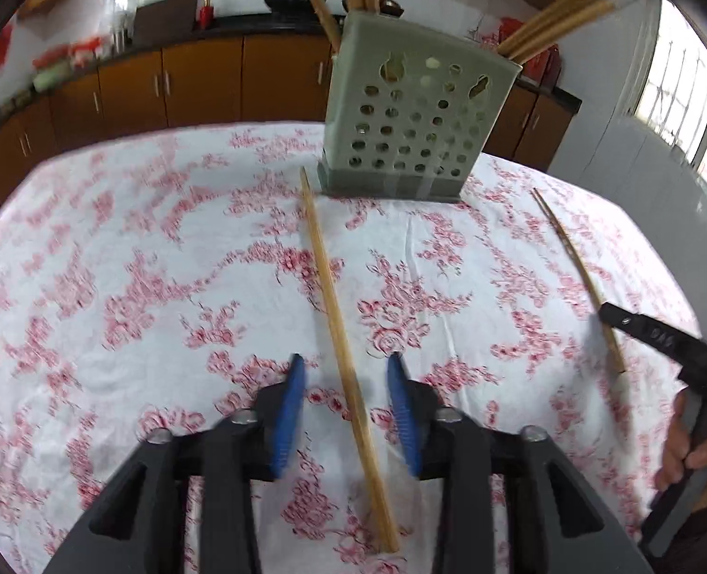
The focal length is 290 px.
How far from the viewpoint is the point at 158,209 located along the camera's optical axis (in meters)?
0.175

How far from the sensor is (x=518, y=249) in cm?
21.7

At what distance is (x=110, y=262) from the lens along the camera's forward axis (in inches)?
5.44

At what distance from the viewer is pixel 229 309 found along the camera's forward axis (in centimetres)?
13.7

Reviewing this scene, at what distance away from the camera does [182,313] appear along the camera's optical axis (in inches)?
5.10

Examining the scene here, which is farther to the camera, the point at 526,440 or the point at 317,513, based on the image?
the point at 317,513

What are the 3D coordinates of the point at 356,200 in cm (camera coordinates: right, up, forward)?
(0.2, 6.5, 21.4)

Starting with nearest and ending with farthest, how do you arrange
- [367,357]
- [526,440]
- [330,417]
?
[526,440] < [330,417] < [367,357]

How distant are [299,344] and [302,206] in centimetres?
10.8

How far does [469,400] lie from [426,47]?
0.660 feet

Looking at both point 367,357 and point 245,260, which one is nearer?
point 367,357

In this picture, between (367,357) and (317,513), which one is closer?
(317,513)

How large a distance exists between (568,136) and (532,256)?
6.104 feet

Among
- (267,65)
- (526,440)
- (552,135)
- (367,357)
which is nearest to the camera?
(526,440)

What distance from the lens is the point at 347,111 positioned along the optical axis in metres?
0.162

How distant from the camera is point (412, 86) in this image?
0.494 ft

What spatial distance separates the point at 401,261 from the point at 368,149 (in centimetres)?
8.4

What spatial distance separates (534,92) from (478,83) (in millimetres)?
1608

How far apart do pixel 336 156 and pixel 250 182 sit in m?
0.073

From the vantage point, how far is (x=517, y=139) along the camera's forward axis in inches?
52.50

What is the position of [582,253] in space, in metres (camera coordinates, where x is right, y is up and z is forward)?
(0.260, 0.038, 0.250)

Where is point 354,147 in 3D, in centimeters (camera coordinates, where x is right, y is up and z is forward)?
(0.1, 9.8, 18.7)

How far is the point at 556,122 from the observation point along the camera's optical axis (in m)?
1.229
